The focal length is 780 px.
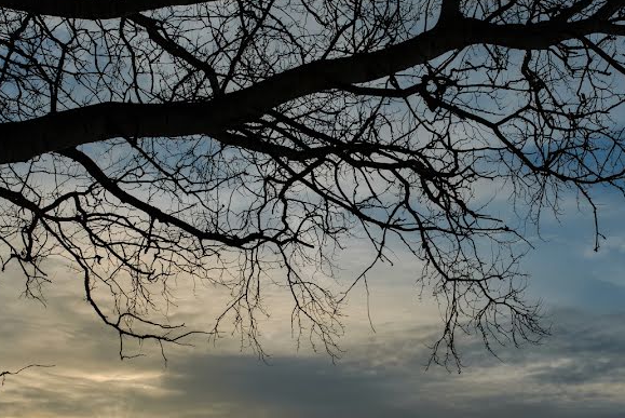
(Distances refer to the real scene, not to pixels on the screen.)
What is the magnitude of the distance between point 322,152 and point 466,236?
5.30ft

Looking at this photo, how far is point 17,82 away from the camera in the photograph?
8902 mm

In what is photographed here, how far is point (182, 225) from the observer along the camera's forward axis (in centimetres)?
775

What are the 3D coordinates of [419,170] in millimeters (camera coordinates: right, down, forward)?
(965, -350, 7011)

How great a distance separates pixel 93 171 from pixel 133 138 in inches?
71.8

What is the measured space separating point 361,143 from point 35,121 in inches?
98.7

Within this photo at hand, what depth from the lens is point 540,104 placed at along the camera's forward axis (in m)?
7.40

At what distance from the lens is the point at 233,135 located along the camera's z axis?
7.36m

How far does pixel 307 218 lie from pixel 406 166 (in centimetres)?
126

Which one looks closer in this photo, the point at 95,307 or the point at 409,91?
the point at 409,91

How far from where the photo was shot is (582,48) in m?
7.34

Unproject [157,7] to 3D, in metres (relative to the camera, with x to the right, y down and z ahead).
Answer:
(-1.35, -1.76, 7.04)

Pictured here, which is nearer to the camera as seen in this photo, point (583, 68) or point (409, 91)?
point (409, 91)

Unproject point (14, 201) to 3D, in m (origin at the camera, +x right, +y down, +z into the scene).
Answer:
(-3.07, -0.07, 8.36)

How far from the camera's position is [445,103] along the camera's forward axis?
22.5 ft

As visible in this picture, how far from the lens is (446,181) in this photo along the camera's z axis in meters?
7.10

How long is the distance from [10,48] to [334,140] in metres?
3.88

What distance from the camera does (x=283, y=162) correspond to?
760cm

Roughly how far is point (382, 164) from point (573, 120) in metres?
1.94

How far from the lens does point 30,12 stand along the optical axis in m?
6.87

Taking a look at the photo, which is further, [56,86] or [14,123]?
[56,86]
